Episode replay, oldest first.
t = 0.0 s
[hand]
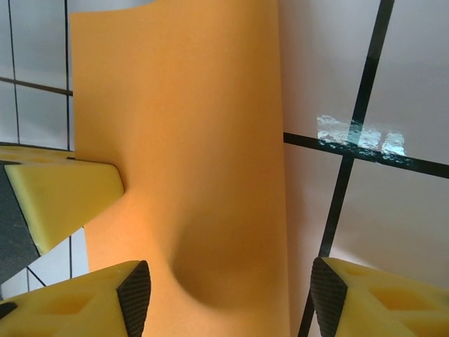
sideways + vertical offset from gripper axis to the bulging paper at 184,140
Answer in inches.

Left: 0.7 inches and up: 1.4 inches.

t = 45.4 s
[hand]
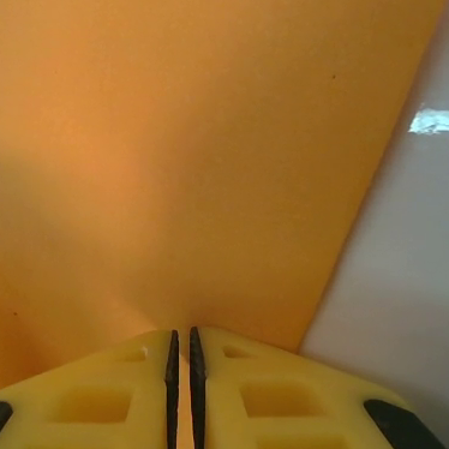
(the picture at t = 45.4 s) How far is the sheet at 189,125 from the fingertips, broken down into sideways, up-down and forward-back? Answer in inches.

Right: 0.0 inches, up: 1.7 inches and forward: 0.5 inches.

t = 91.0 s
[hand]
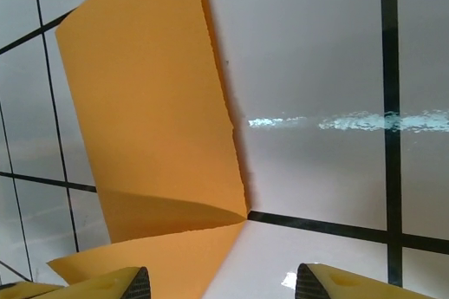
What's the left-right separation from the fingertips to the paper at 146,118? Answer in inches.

Left: 1.4 inches.

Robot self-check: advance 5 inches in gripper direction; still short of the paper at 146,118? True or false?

False.

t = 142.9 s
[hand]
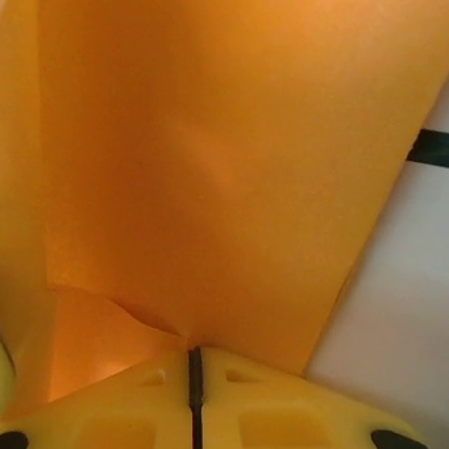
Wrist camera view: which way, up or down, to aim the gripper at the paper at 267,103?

Up.

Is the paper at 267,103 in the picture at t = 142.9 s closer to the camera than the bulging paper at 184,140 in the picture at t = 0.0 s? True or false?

True.

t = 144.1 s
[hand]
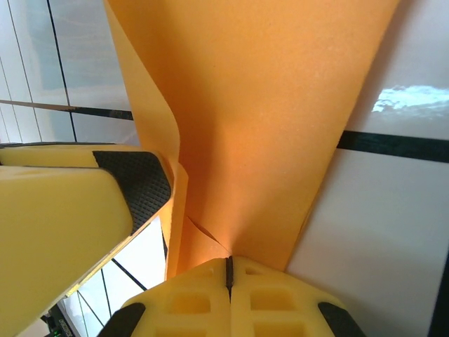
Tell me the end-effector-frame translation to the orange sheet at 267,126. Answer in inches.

Right: 0.3 inches, up: 2.0 inches and back: 0.1 inches.

